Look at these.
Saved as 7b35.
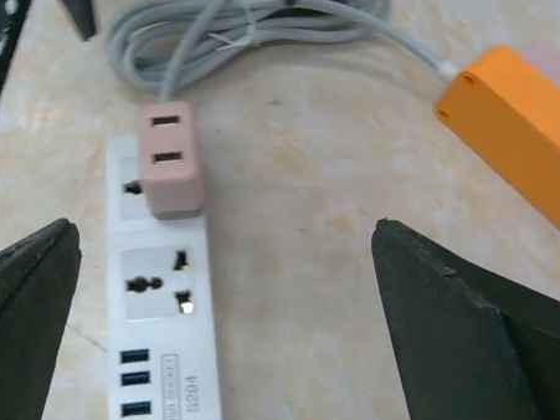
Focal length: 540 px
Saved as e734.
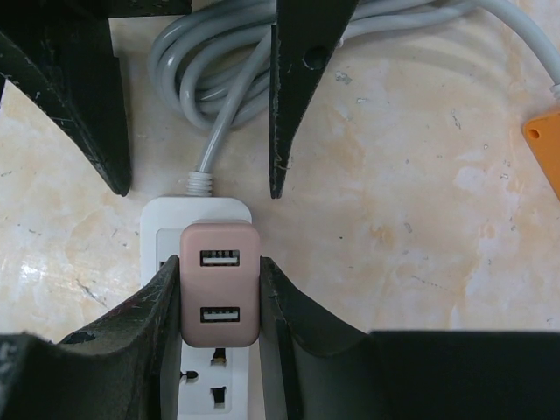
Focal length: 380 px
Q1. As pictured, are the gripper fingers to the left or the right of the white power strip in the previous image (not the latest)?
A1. Right

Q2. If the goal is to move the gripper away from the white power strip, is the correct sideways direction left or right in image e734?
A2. Right

